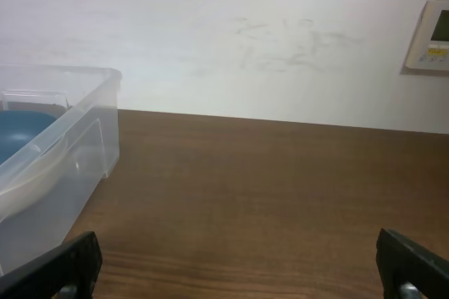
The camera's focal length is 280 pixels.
(1) Which way, and how far, should the hand shift sideways to be centered on the container seen at (24, 202)?
a) left 16.8cm b) right 16.8cm
Solution: a)
(2) how far is the container seen at (24, 202) in front of gripper along the direction its pointing
a) 6.1cm b) 3.4cm c) 10.8cm d) 1.9cm
Solution: c)
